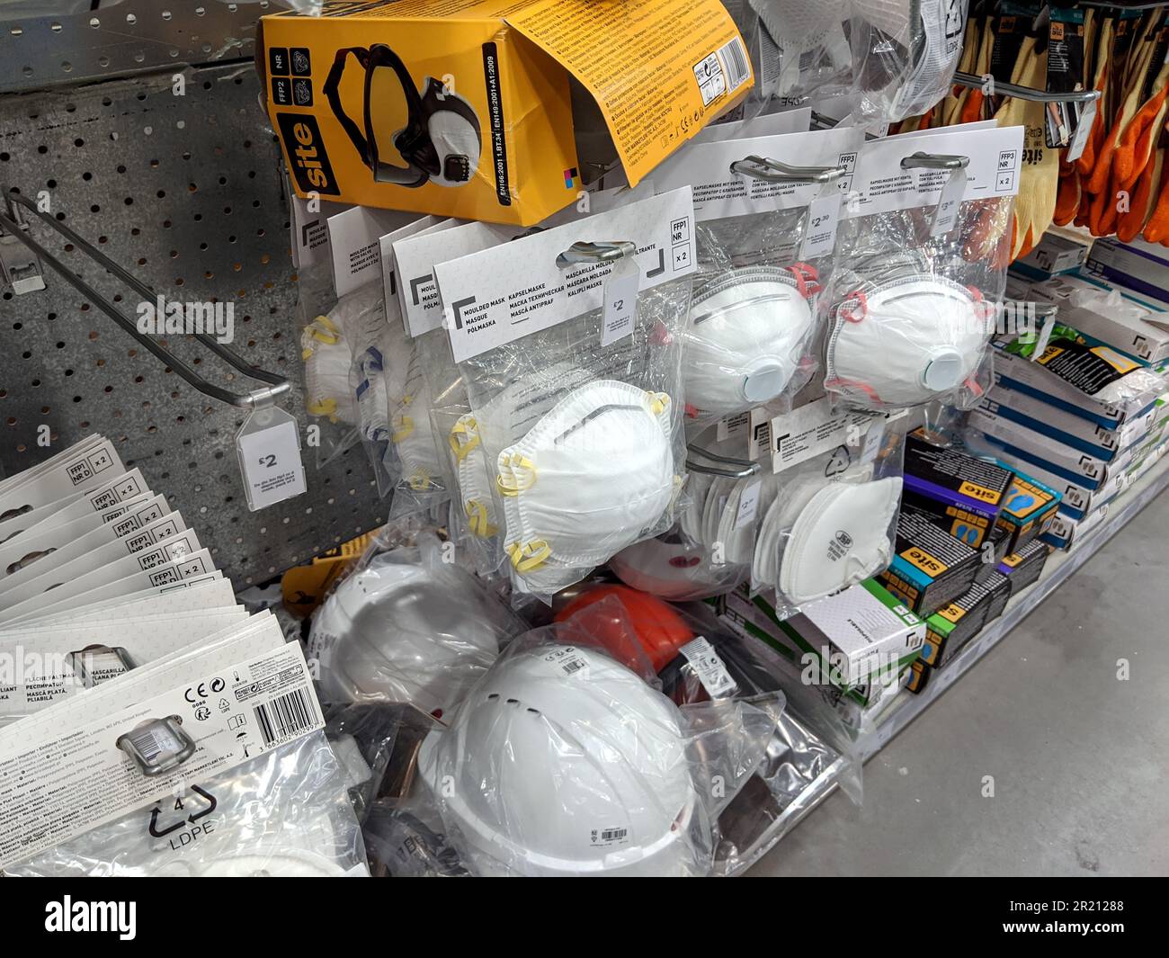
What's the straight distance from the packaged dust mask located at column 571, row 389 over to the red hard hat located at column 626, row 619? 39 cm
What's the z-distance of the white moulded mask located at column 585, row 481 from the camera? 76 cm
Tell me if the price tag located at column 270, row 458 is beyond 160 cm from the camera. Reply YES or NO. NO
Compare the depth of the red hard hat located at column 626, row 619 and the spot at pixel column 129, row 439. Which is farther? The red hard hat located at column 626, row 619
For this image, determine the depth of the packaged dust mask located at column 571, row 389. 78 cm
Is the spot at pixel column 807, row 250 more remote from the camera than the spot at pixel column 826, row 624? Reply YES or NO. NO
How far into the scene is the spot at pixel column 136, row 381, counting from the camera? 87 cm
What is the true 3D distance from the price tag located at column 270, row 458 to the white moulded mask located at column 585, row 481? 18 cm
